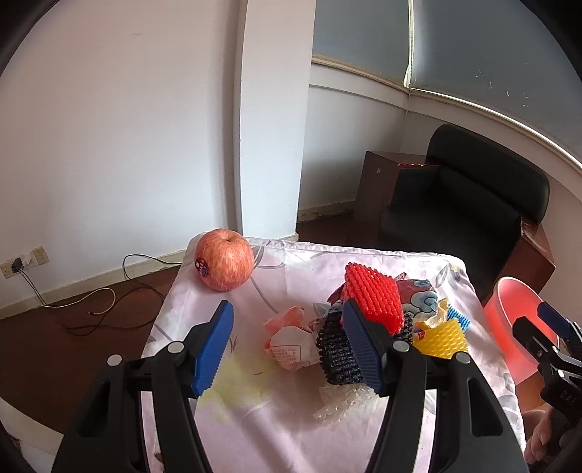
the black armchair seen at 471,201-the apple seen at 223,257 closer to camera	the apple
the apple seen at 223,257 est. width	77 millimetres
